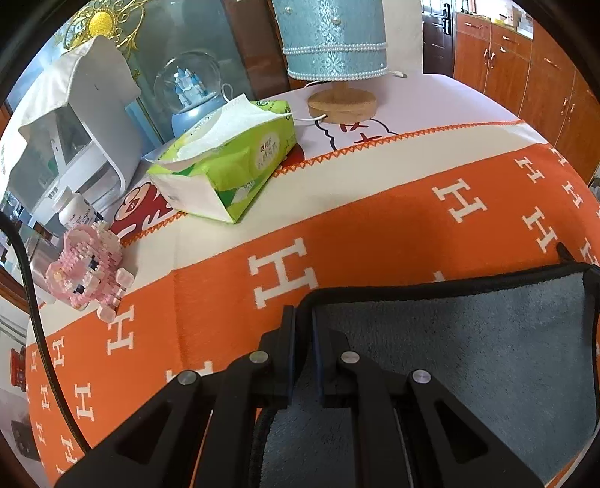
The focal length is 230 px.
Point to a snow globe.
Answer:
(186, 86)

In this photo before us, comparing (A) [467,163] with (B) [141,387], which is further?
(A) [467,163]

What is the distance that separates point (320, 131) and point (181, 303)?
24.5 cm

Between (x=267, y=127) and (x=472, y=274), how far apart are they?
0.208m

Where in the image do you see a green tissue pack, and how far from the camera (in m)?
(229, 161), 0.161 m

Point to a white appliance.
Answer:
(86, 113)

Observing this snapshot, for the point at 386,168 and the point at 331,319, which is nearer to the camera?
the point at 331,319

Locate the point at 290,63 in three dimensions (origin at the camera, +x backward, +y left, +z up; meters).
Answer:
(-0.211, 0.010, 0.234)

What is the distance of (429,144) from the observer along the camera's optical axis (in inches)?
8.48

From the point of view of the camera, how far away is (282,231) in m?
0.187

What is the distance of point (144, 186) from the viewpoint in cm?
29.1

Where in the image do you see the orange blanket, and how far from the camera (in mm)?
[375, 225], 173 mm

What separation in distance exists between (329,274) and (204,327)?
0.328ft

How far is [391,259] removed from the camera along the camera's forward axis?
15.6cm

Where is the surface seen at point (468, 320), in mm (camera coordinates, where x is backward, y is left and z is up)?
(-113, -108, -42)

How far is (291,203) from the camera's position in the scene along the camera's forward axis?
0.660 ft

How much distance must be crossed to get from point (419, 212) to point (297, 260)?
0.109m

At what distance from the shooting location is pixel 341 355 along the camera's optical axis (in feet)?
0.264

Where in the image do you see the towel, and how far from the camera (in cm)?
(469, 360), 10.0 cm

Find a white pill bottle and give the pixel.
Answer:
(73,214)

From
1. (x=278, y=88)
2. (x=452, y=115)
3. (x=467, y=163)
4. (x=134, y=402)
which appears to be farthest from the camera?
(x=278, y=88)

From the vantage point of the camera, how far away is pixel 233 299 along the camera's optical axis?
16.3 centimetres

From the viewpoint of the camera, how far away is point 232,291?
6.58 inches
